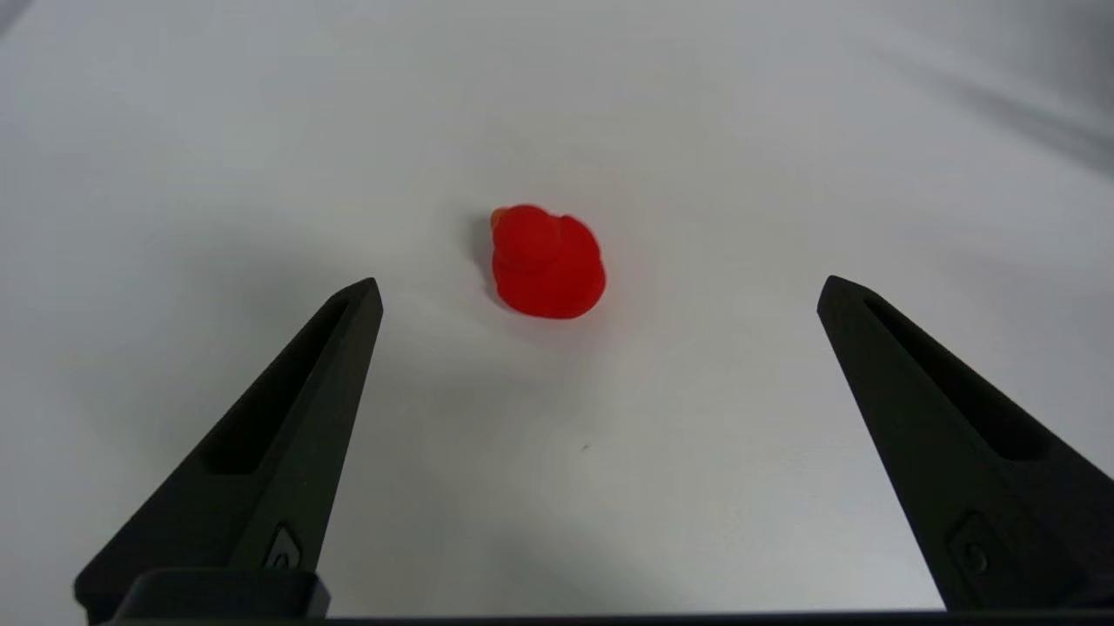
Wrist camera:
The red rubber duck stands 4.4 centimeters high.
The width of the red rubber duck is 4.3 centimeters.
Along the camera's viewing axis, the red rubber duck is 21.8 centimeters out.
